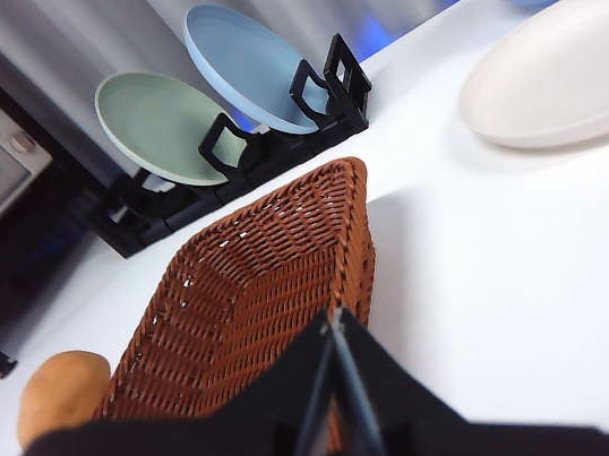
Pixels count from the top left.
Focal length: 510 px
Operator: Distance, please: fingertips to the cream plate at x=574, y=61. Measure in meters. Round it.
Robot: About 0.39 m.
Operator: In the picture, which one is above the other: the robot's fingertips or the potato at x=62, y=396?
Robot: The robot's fingertips.
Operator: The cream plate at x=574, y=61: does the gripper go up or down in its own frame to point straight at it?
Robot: Up.
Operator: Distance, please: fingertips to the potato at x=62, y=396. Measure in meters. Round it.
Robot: About 0.33 m.
